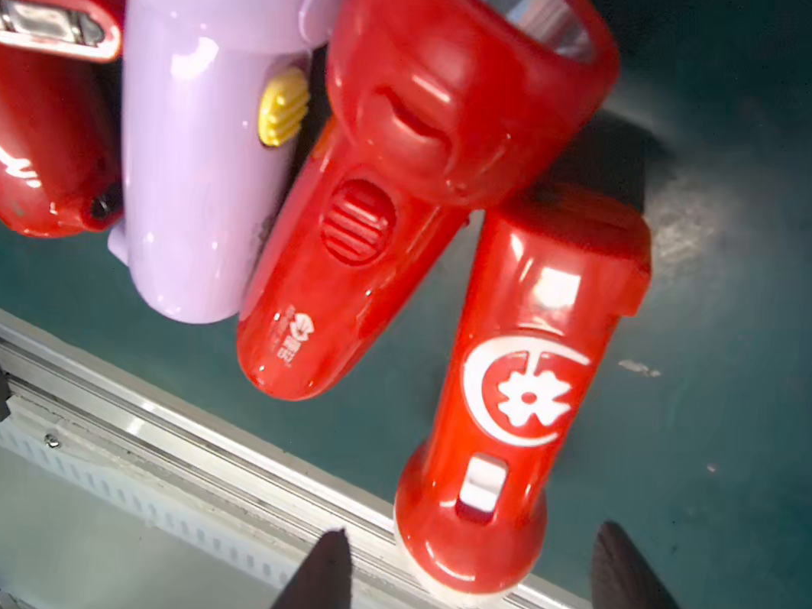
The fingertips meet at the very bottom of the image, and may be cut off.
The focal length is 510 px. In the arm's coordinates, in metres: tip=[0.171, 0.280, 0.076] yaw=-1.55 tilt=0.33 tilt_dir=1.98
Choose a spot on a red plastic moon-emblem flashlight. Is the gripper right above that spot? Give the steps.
Red plastic moon-emblem flashlight: at (526, 380)
Where the gripper would land: (518, 430)
Offset right in the image ≈ 0.000 m
Offset up in the image ≈ 0.014 m
Image right, in the arm's axes = (cos(yaw), sin(yaw)) = (cos(-1.55), sin(-1.55)) = (0.021, -1.000)
Image up, in the arm's axes = (-sin(yaw), cos(yaw)) = (1.000, 0.021)
Move = offset right × image right + offset up × image up = 0.000 × (0.021, -1.000) + 0.014 × (1.000, 0.021) = (0.014, 0.000) m
Goal = tip + move = (0.171, 0.280) + (0.014, 0.000) = (0.185, 0.280) m
Distance to move = √(0.014² + 0.000²) = 0.014 m
Lined up (within 0.02 m)? 0.014 < 0.02, so yes
